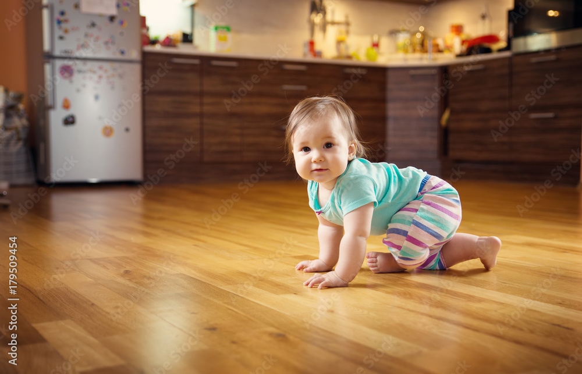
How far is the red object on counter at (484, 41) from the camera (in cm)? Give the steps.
Edge pixels: (463, 43), (499, 37)
Physical size ~ 30.0 cm
Size in the image = sqrt((499 - 463)**2 + (43 - 37)**2) = 36 px
Focal length ~ 590 px
Depth = focal length * physical size / size in the image = 590 * 30.0 / 36 = 491.7 cm
